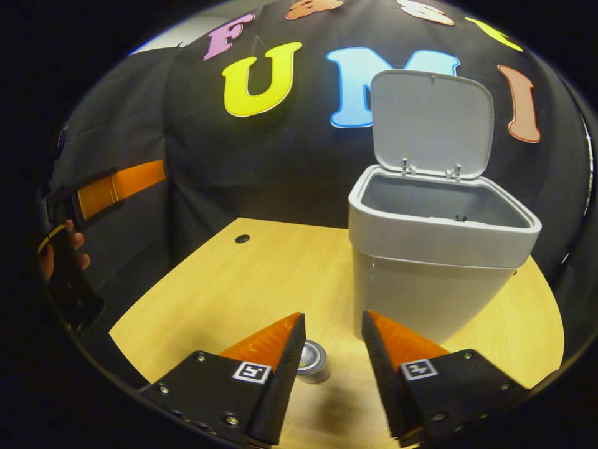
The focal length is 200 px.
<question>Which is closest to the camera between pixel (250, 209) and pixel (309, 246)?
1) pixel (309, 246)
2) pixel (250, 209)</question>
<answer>1) pixel (309, 246)</answer>
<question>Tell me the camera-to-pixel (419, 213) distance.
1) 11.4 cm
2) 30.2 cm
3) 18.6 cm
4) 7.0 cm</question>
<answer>2) 30.2 cm</answer>
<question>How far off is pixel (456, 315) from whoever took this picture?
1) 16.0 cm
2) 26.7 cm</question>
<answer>1) 16.0 cm</answer>
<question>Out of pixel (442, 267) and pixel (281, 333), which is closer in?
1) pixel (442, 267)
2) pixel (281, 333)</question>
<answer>2) pixel (281, 333)</answer>
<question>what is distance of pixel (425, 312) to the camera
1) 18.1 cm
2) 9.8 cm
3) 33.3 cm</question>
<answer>1) 18.1 cm</answer>
